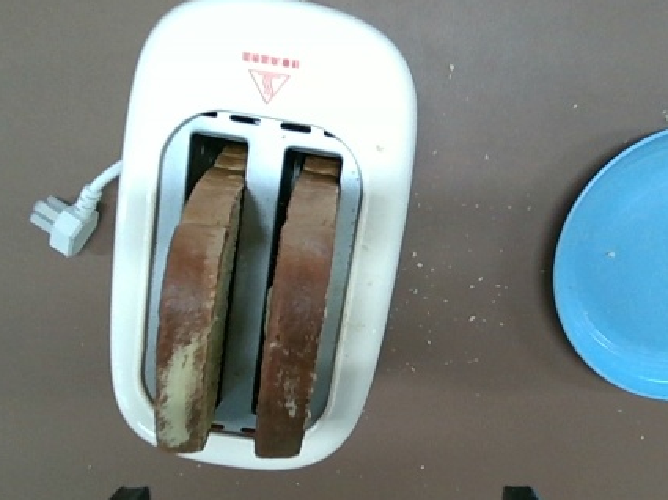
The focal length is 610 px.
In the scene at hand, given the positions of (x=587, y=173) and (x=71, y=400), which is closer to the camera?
(x=587, y=173)

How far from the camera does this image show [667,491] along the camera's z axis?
1.535 feet

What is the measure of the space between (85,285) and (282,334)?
291 millimetres

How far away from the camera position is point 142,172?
0.882ft

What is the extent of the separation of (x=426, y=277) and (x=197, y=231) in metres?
0.249

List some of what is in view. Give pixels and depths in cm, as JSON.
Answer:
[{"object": "white toaster", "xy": [260, 224], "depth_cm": 27.6}]

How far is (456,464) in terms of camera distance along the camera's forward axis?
0.470 m

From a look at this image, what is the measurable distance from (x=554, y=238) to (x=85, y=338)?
351 mm

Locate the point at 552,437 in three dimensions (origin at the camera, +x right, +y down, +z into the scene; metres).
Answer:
(0.171, 0.147, 0.462)

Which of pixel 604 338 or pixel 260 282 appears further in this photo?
pixel 604 338

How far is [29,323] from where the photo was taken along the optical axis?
0.458 meters

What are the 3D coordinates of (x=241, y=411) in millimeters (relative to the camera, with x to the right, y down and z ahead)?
(-45, 78, 296)

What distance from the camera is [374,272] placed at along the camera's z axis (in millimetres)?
275

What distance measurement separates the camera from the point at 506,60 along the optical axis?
406 mm

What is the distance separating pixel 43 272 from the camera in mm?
450

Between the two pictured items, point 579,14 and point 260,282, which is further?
point 579,14

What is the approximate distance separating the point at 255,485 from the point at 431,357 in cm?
17.4

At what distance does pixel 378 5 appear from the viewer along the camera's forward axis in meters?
0.403
